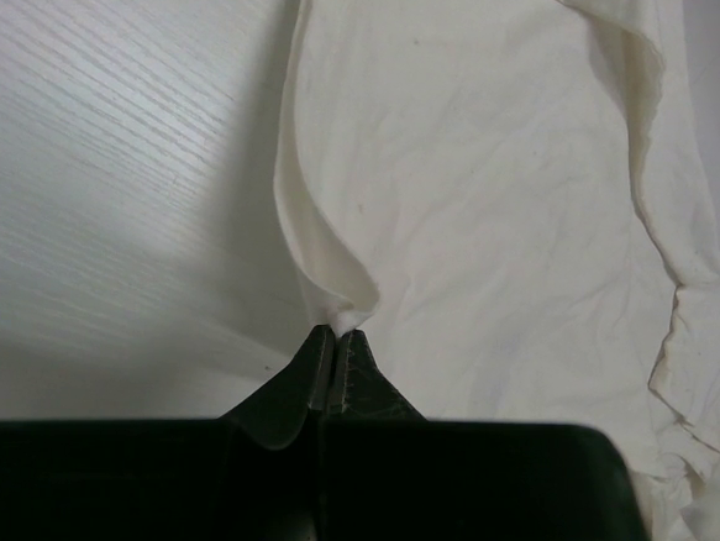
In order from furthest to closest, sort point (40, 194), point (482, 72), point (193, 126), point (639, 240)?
1. point (639, 240)
2. point (482, 72)
3. point (193, 126)
4. point (40, 194)

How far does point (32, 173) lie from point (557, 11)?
274 mm

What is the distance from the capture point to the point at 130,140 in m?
0.16

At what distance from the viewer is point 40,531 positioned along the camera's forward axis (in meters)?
0.03

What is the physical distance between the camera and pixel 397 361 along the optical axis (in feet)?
0.81

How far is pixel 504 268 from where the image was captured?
0.29 metres

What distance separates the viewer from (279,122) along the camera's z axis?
0.626ft

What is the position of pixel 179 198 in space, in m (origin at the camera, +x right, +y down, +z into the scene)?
(-0.064, -0.026, 0.173)

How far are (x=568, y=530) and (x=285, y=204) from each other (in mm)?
178

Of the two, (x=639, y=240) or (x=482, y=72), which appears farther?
(x=639, y=240)

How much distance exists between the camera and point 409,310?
248 mm

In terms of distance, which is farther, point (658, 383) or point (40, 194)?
point (658, 383)

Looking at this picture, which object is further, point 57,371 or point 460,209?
point 460,209

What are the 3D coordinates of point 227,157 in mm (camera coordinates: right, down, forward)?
(-49, -42, 181)

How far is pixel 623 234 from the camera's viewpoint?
348 mm

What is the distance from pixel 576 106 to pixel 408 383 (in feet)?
0.65

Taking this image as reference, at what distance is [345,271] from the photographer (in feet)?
0.68

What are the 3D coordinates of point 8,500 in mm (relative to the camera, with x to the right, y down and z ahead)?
(-23, 15, 30)

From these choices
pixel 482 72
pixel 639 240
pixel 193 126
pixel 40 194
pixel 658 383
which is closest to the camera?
pixel 40 194

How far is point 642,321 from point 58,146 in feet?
1.31

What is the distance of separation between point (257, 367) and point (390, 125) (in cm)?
12.6

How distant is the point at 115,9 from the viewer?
15.5 cm

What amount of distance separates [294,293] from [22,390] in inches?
3.96
